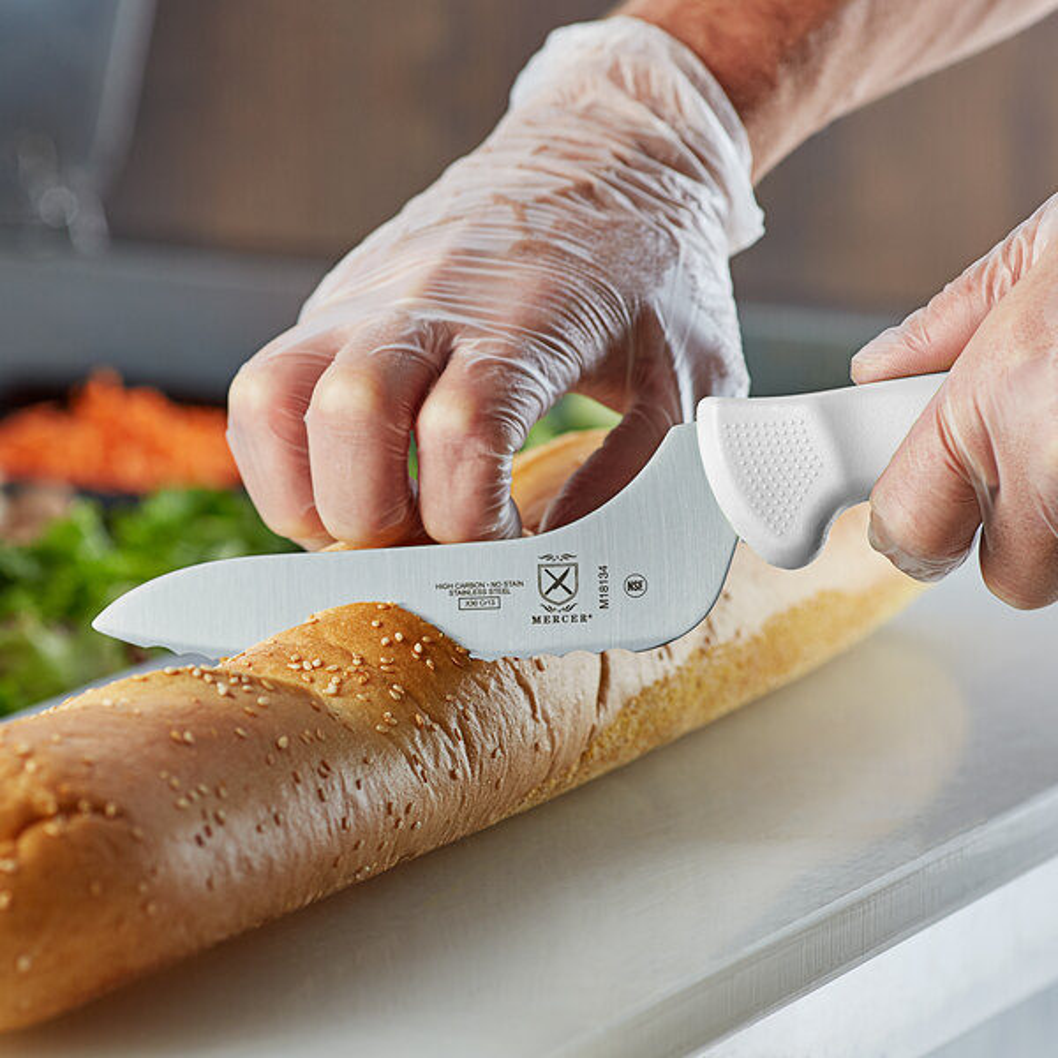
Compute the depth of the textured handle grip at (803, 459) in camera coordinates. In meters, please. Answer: 0.507 m
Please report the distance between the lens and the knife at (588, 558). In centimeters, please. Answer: 51.5 cm
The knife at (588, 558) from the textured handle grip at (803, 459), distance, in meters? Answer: 0.055 m
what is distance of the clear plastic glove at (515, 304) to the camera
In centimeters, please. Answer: 56.7 cm
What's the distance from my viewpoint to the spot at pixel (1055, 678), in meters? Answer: 0.644 m
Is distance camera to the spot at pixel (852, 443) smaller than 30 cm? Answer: no
